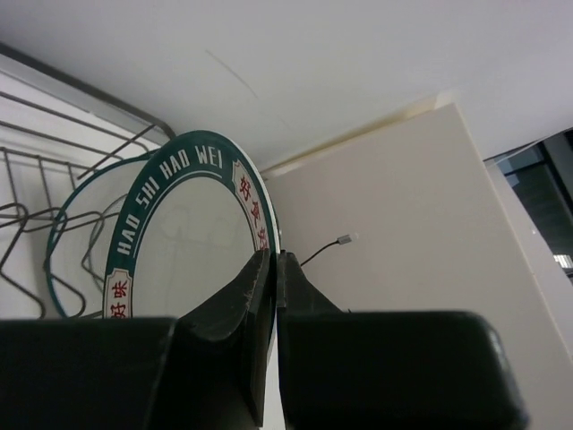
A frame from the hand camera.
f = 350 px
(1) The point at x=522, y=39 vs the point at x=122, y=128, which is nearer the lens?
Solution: Looking at the point at x=522, y=39 and the point at x=122, y=128, the camera sits closer to the point at x=122, y=128.
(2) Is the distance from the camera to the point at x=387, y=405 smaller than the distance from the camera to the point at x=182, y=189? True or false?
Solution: true
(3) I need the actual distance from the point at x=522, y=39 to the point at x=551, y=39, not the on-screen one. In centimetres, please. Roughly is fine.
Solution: The vector from the point at x=522, y=39 to the point at x=551, y=39 has a length of 11 centimetres.
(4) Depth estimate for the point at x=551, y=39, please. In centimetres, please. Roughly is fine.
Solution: The depth of the point at x=551, y=39 is 80 centimetres.
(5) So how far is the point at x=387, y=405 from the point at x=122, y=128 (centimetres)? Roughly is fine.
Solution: Measured point to point, the point at x=387, y=405 and the point at x=122, y=128 are 55 centimetres apart.
